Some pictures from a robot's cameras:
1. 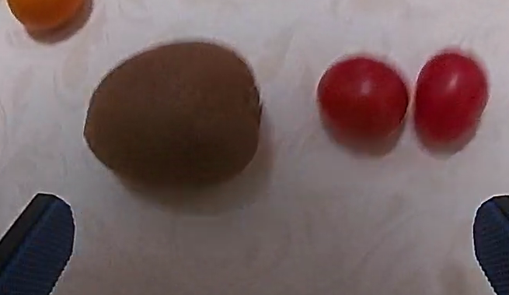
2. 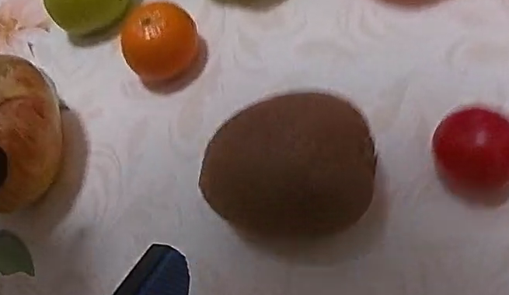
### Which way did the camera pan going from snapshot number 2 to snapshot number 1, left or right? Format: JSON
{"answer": "right"}

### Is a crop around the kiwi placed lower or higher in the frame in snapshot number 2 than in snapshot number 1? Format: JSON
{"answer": "lower"}

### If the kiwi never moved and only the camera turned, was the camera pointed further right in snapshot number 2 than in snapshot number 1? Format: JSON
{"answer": "no"}

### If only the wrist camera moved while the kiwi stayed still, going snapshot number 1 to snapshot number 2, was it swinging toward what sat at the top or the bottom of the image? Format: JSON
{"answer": "the top"}

